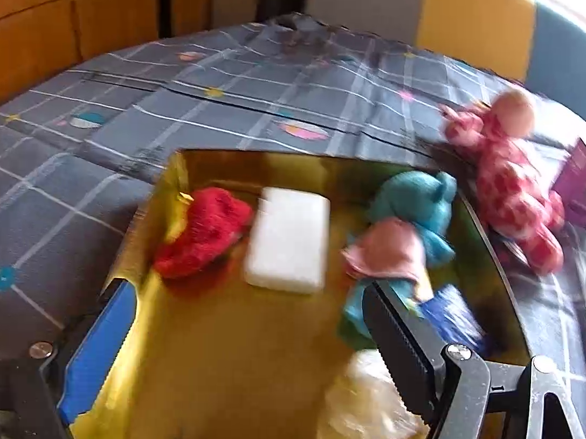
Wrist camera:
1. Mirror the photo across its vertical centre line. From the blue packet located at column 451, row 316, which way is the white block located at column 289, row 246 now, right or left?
right
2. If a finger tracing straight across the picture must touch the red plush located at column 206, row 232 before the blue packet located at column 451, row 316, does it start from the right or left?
left
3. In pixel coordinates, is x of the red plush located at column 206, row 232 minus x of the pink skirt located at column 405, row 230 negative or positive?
negative
